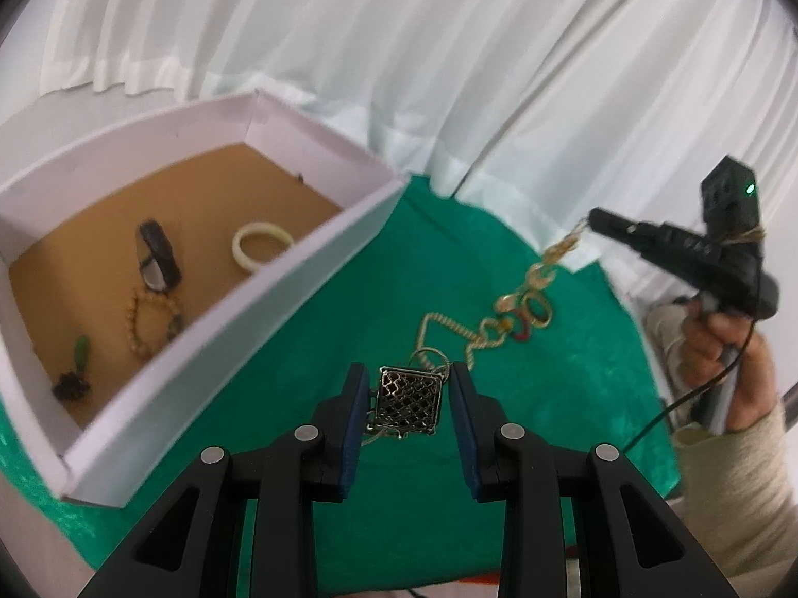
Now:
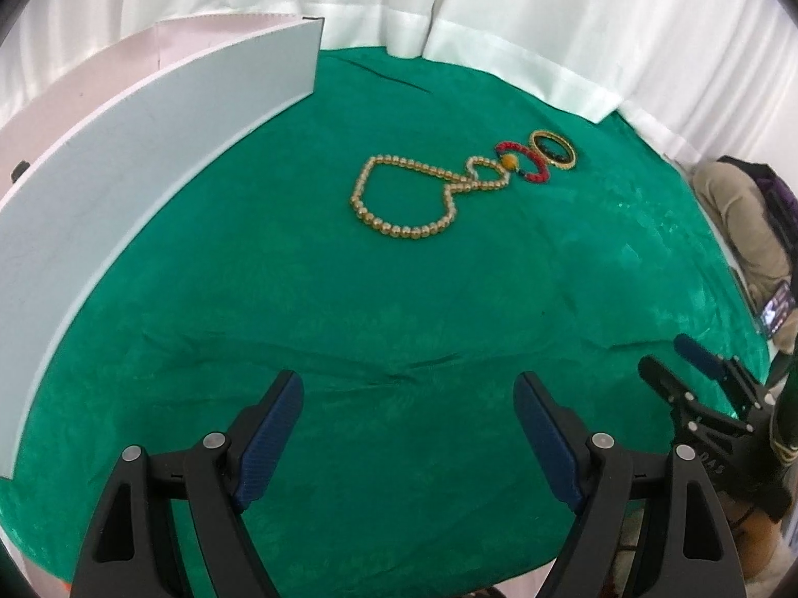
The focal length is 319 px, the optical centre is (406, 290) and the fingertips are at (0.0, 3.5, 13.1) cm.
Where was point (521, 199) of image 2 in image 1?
[509, 354]
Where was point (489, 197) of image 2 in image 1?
[490, 352]
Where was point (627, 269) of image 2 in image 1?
[567, 406]
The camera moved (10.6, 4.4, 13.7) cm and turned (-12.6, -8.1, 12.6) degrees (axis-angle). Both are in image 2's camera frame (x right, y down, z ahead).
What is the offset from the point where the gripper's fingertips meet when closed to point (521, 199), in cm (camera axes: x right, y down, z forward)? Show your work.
Match in image 1: (509, 354)
Lens distortion: too large to triangulate
Depth by eye ≈ 27.6 cm
Right of the camera ≈ 10.7 cm
Down from the camera ≈ -8.5 cm
From the fingertips = (right, down, depth) − fingertips = (10.7, -8.5, 27.6) − (0.0, 3.5, 13.1) = (10.7, -12.0, 14.5) cm
Would the fingertips close on that exact spot? no
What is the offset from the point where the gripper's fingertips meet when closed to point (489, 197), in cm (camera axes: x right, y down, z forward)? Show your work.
Match in image 1: (490, 352)
Lens distortion: too large to triangulate
Depth by eye ≈ 26.5 cm
Right of the camera ≈ 7.2 cm
Down from the camera ≈ -8.2 cm
From the fingertips = (right, down, depth) − fingertips = (7.2, -8.2, 26.5) − (0.0, 3.5, 13.1) = (7.2, -11.7, 13.4) cm
Would the fingertips close on that exact spot? no
